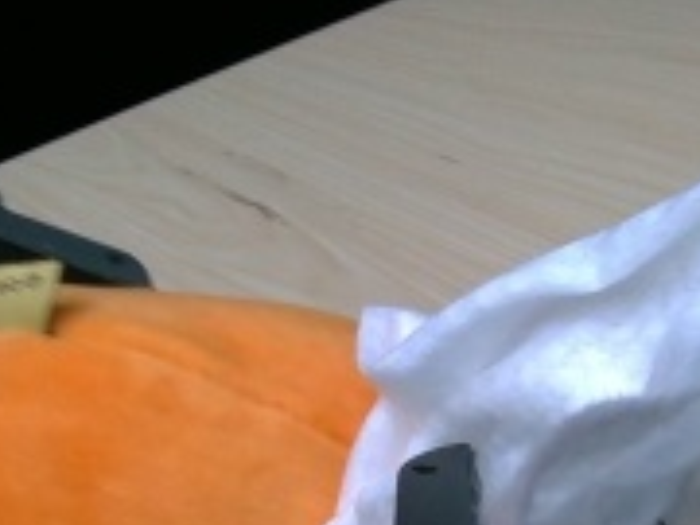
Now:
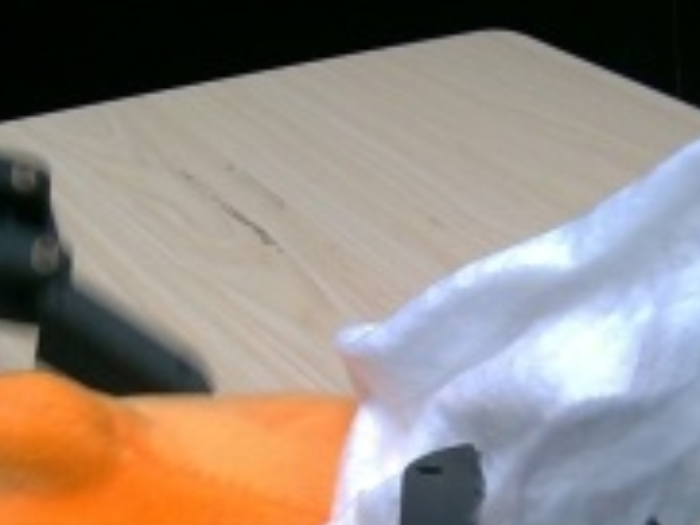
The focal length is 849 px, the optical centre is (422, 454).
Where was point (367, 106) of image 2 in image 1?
[368, 63]
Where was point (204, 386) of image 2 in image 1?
moved
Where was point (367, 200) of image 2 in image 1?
[373, 153]
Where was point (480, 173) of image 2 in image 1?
[494, 100]
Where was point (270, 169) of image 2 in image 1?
[270, 145]
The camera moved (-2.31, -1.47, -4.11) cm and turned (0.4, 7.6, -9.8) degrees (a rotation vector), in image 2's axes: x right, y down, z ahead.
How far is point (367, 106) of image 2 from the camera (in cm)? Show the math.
In image 1: (368, 63)
Lens distortion: small
Without the rotation = (368, 63) rotated by (-0.4, -7.6, 9.8) degrees = (322, 52)
Disparity in y = 52 - 106 = -54 px
Pixels from centre = 52 - 454 = -402 px
Depth = (focal length · move down - pixels from centre · move ahead) / disparity = (849 · (-1.47) - (-402) · (-4.11)) / (-54) = (-1248.03 - 1652.22) / (-54) = -2900.25 / (-54) = 53.7 cm
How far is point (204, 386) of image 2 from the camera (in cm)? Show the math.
In image 1: it moved, so can't triangulate
Depth ≈ 16.6 cm
